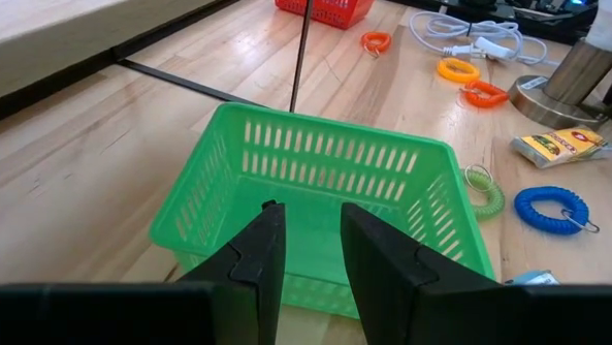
Question: Give the distance from the end effector fingertips to the green basket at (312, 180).
[a] 0.137 m
[b] 0.278 m
[c] 1.135 m
[d] 0.561 m
Answer: a

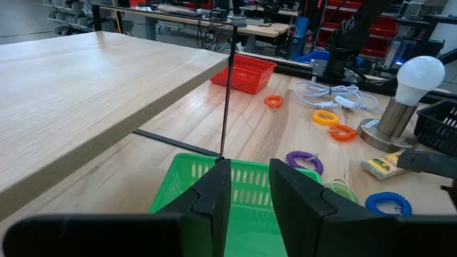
Question: Give the distance from the end effector fingertips to the green basket at (249, 207).
[a] 0.057 m
[b] 0.176 m
[c] 0.100 m
[d] 0.032 m
Answer: b

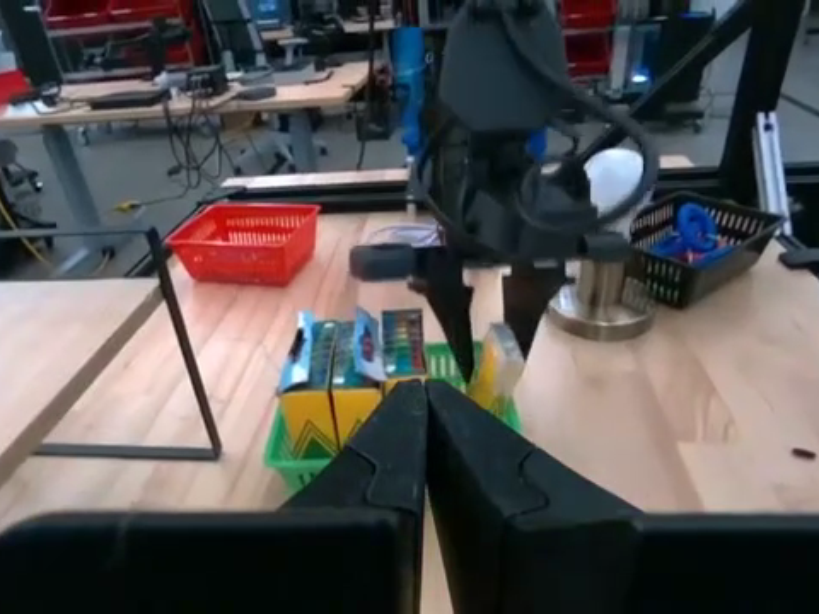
Question: Give the distance from the end effector fingertips to the green basket at (280, 456).
[a] 0.152 m
[b] 0.245 m
Answer: b

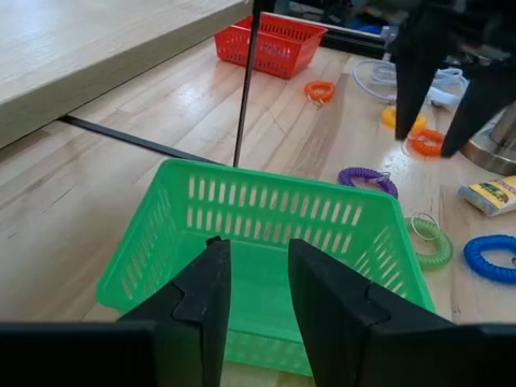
Question: Give the distance from the end effector fingertips to the green basket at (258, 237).
[a] 0.076 m
[b] 0.147 m
[c] 0.039 m
[d] 0.285 m
Answer: b

